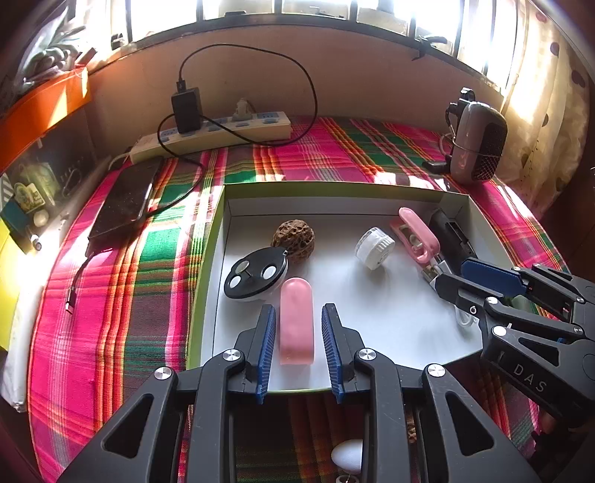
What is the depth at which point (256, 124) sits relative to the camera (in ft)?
0.965

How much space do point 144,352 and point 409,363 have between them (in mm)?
175

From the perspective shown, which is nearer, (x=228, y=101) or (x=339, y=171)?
(x=339, y=171)

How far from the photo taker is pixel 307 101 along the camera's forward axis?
1.231 feet

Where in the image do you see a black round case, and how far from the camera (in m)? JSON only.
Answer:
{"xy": [257, 273], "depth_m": 0.135}

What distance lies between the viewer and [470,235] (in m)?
0.189

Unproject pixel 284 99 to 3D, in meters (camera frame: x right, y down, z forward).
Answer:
(-0.025, -0.291, 0.363)

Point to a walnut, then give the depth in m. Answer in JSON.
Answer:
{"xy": [293, 235], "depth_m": 0.149}

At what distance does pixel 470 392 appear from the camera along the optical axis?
10.3cm

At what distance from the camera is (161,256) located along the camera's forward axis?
168 millimetres

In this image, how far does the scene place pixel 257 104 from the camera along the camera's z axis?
1.185 ft

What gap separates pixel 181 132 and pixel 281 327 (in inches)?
12.84

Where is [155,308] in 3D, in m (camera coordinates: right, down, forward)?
(-0.103, 0.041, 0.140)

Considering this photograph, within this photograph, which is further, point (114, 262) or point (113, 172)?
point (113, 172)

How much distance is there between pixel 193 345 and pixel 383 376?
8.4 centimetres

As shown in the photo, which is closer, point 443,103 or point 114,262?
point 114,262

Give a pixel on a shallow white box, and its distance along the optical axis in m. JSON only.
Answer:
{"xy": [219, 237], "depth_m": 0.156}

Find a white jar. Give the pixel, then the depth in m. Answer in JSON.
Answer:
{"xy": [374, 247], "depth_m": 0.150}

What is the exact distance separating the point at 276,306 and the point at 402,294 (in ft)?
0.298

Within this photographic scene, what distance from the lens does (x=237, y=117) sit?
0.305 metres

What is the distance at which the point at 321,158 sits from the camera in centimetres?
27.2

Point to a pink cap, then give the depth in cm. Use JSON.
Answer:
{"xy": [296, 320], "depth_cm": 11.6}
